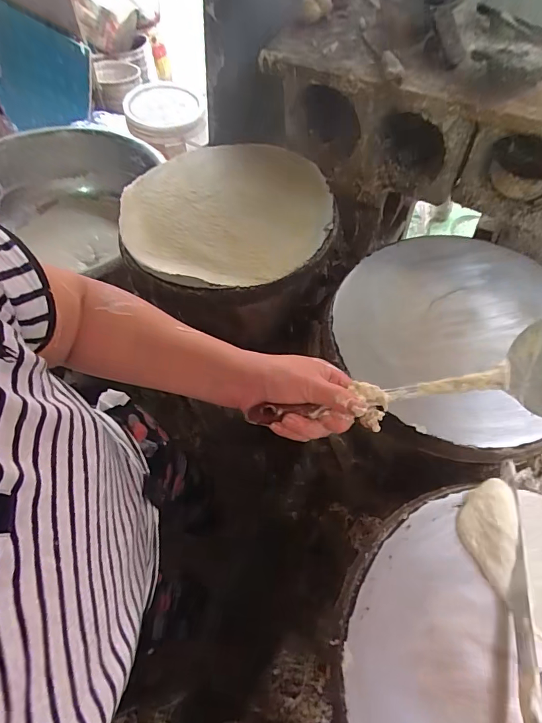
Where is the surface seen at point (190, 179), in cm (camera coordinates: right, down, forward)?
(-14.4, -33.0, 79.6)

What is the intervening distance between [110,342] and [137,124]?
42.42 inches

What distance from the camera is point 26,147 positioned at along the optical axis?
47.48 inches

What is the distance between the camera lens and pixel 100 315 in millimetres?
399

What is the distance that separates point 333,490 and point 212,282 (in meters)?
0.878

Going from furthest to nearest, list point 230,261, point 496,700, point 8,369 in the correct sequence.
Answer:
point 230,261 > point 496,700 > point 8,369

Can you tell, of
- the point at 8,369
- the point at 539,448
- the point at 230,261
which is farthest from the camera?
the point at 230,261

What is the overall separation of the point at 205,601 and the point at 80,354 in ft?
3.177

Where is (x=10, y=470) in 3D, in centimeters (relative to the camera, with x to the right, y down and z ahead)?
(-14.8, 6.3, 24.1)

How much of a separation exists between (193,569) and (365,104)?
45.54 inches

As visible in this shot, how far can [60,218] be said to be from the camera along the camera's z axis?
1.254 metres

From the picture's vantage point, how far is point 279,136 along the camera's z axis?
0.942m

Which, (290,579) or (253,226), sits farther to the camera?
(290,579)

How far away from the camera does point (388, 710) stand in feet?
1.218

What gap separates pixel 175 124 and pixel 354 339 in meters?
1.025

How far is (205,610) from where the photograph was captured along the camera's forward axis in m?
1.103

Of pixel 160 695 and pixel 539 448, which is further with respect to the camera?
pixel 160 695

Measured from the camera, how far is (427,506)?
1.555ft

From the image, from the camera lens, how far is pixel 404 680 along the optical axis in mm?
382

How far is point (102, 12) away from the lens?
2.097 m

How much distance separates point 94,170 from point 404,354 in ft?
3.425

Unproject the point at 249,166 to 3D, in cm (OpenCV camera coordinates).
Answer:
(-3.7, -36.1, 80.7)

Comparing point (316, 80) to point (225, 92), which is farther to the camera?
point (225, 92)
